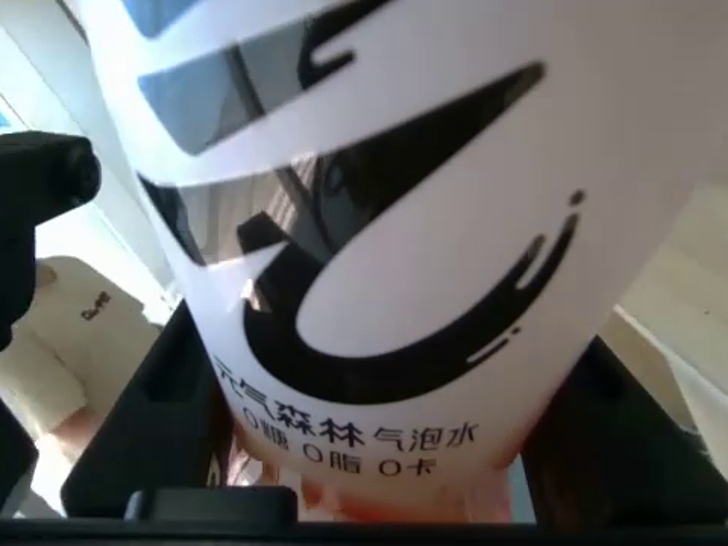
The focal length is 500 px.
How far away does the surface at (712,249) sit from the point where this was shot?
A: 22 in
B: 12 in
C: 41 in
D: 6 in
A: 22 in
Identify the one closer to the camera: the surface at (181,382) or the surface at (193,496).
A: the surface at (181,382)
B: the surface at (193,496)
B: the surface at (193,496)
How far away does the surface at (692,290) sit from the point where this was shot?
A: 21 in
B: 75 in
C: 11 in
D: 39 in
A: 21 in
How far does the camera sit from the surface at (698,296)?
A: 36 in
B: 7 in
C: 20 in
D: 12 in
C: 20 in
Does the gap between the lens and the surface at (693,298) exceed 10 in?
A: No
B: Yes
B: Yes
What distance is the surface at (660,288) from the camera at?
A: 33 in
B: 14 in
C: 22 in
C: 22 in
